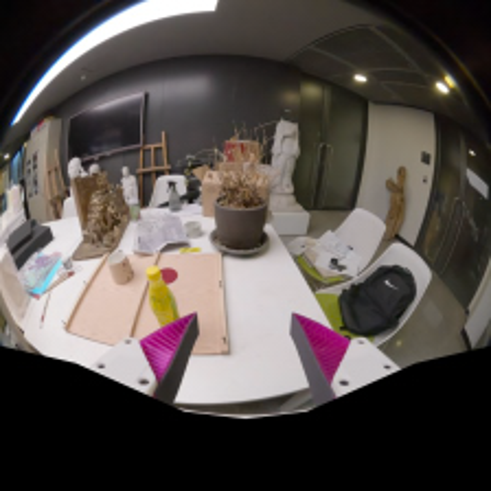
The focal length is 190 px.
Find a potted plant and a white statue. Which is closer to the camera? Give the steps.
Potted plant: at (242, 213), depth ≈ 73.0 cm
White statue: at (286, 154), depth ≈ 225.4 cm
Depths: 73.0 < 225.4
Answer: potted plant
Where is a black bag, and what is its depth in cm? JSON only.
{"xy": [378, 303], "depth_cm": 76.8}
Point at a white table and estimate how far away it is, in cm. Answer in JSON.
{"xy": [253, 297], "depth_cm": 62.1}
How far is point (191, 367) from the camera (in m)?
0.39
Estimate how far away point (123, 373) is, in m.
0.06
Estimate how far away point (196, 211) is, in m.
1.24
